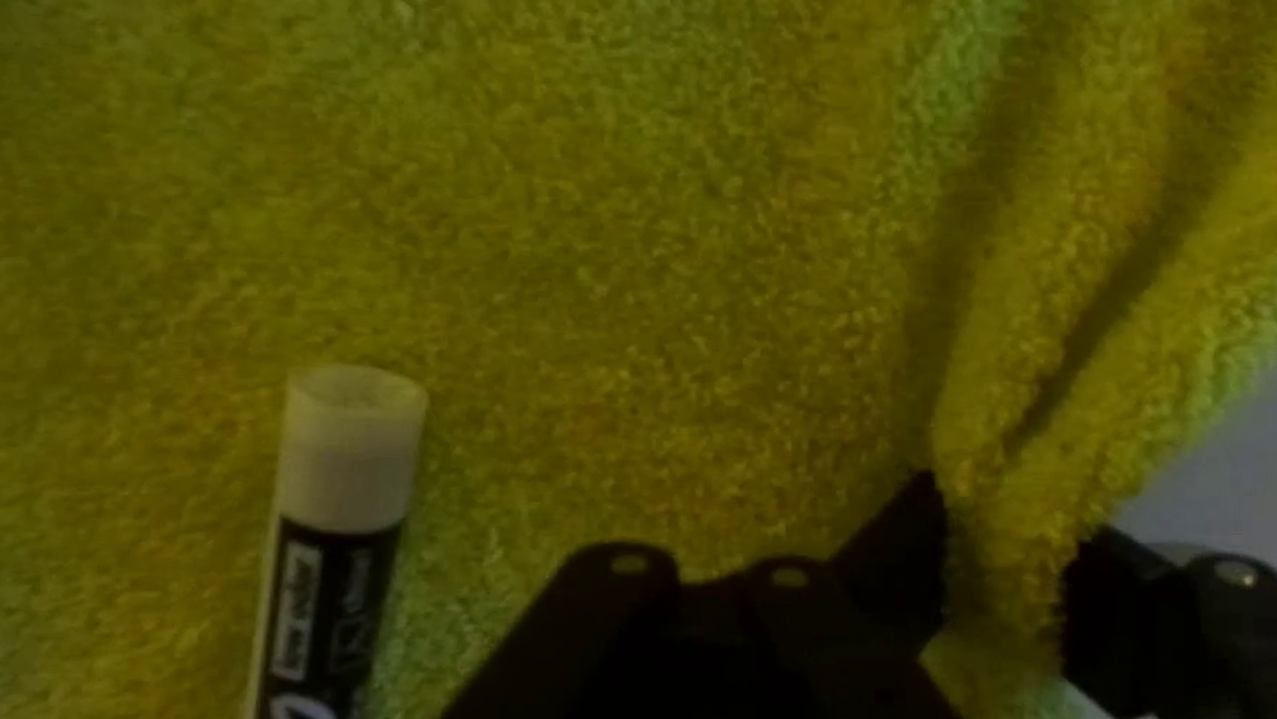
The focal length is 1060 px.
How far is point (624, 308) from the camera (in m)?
0.159
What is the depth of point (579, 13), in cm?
14.6
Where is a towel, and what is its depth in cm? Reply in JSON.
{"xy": [827, 170], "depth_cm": 15.1}
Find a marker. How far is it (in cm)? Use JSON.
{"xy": [356, 407], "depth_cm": 15.3}
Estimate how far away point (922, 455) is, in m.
0.162
